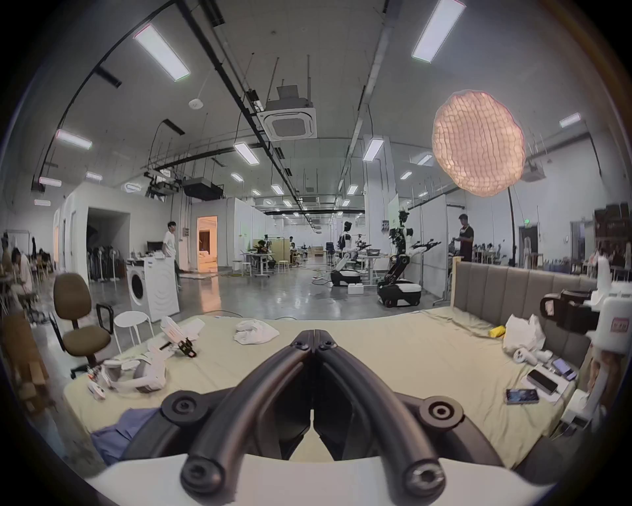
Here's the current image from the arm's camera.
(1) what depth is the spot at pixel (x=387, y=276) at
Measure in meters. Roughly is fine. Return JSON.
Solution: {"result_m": 2.9}
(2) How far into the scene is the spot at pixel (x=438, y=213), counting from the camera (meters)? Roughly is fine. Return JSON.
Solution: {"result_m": 2.7}
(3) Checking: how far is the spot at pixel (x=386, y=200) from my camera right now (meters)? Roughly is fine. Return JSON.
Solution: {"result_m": 6.1}
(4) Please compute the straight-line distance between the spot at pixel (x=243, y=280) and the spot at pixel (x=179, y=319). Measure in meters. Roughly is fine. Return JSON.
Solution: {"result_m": 3.1}
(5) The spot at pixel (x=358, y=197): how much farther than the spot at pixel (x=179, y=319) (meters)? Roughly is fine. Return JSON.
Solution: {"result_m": 5.6}
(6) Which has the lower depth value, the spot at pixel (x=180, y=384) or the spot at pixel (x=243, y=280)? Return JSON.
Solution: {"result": "spot at pixel (x=180, y=384)"}
